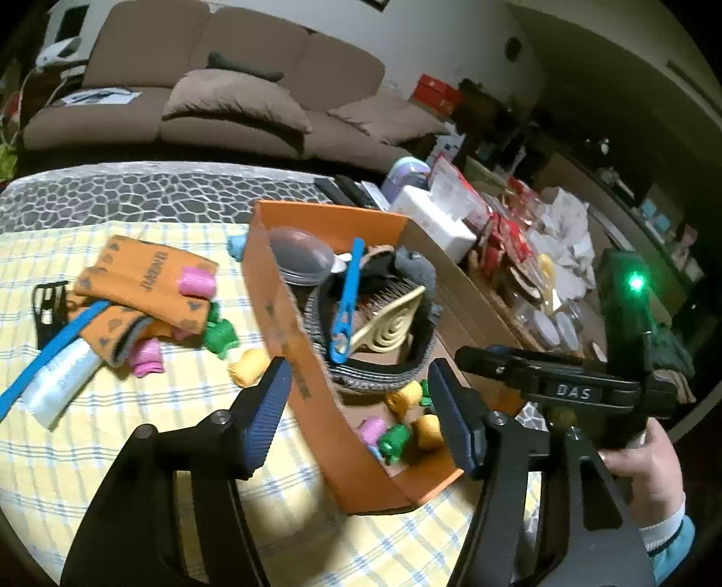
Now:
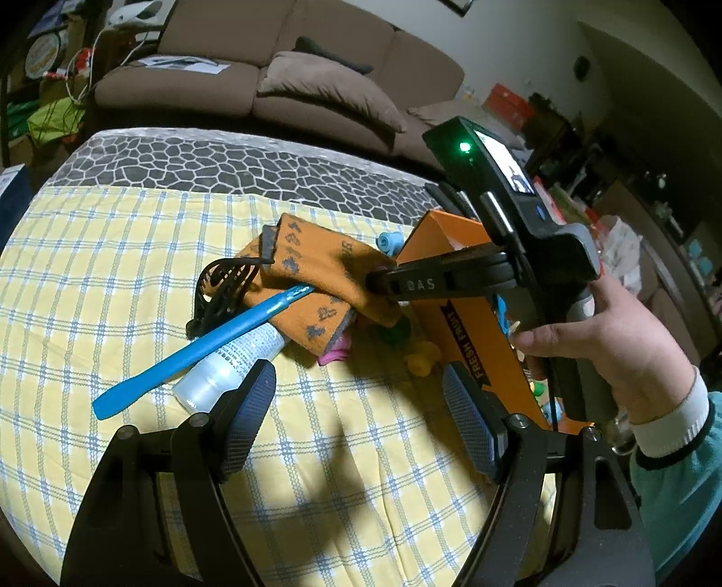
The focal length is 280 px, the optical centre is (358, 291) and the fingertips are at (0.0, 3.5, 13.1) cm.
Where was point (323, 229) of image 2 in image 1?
[145, 244]
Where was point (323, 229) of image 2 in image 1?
[145, 243]
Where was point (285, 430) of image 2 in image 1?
[98, 437]
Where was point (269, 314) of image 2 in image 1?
[77, 331]
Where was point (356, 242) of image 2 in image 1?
[173, 251]
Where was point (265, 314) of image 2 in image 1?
[75, 331]
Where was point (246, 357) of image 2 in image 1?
[63, 370]
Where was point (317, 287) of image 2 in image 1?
[111, 300]
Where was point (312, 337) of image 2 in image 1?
[103, 347]
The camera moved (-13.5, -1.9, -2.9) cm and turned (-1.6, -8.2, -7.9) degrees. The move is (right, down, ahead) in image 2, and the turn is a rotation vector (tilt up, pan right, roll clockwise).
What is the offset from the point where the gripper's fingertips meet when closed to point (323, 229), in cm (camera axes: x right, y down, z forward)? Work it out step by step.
Match in image 1: (145, 244)
Lens distortion: too large to triangulate
Estimated depth: about 26.3 cm
Right of the camera: about -3.4 cm
Down from the camera: about -6.0 cm
From the fingertips = (right, down, depth) - fingertips = (-3.4, -6.0, 26.3) - (0.0, 3.5, 13.1) = (-3.4, -9.5, 13.2) cm
Would closing now pinch that exact spot? no
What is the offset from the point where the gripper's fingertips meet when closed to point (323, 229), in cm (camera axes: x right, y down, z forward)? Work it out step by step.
Match in image 1: (145, 243)
Lens distortion: too large to triangulate
Estimated depth: about 26.3 cm
Right of the camera: about -3.4 cm
Down from the camera: about -6.0 cm
From the fingertips = (right, down, depth) - fingertips = (-3.4, -6.0, 26.3) - (0.0, 3.5, 13.1) = (-3.4, -9.5, 13.2) cm
Would closing now pinch that exact spot? no
